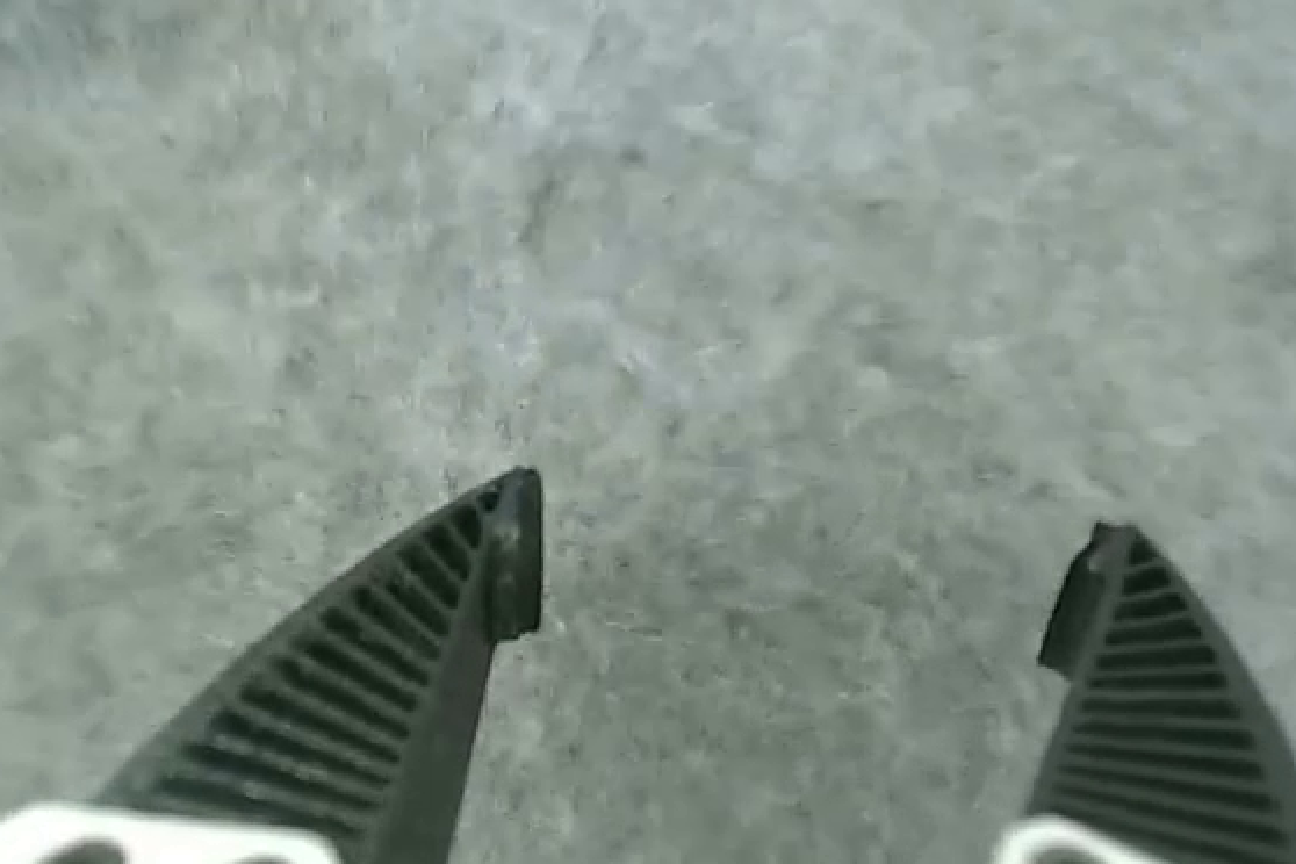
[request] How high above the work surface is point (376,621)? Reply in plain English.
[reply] It's 0.080 m up.
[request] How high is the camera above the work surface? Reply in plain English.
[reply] The camera is at 0.188 m.
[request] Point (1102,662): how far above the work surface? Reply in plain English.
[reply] Its height is 0.100 m.
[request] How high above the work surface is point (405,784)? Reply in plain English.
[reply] Its height is 0.097 m.
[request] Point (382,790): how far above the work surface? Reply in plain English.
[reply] It's 0.097 m up.
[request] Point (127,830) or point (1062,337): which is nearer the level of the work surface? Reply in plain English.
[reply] It's point (1062,337).
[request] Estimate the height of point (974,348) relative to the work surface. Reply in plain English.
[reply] It's 0.000 m up.
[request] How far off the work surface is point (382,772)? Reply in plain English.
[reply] Its height is 0.096 m.
